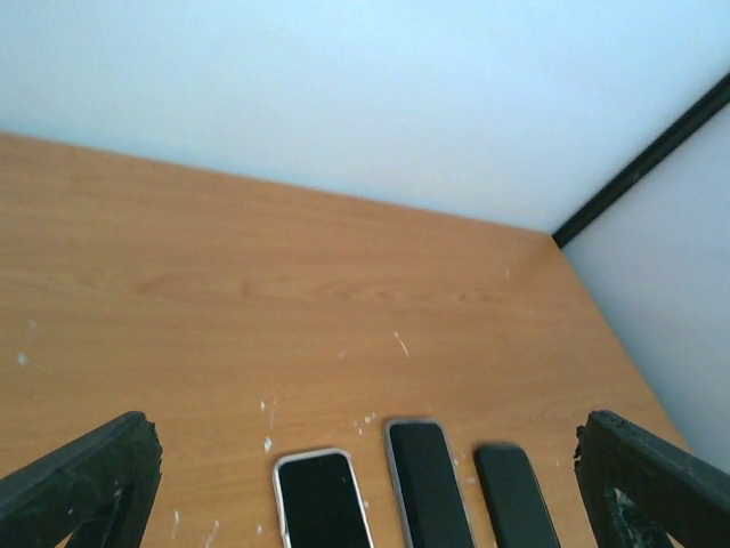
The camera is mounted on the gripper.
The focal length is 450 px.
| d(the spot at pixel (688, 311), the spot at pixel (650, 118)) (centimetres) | 34.2 |
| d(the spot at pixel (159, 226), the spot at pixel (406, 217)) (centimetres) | 39.4 |
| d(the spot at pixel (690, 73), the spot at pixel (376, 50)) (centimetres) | 53.7 |
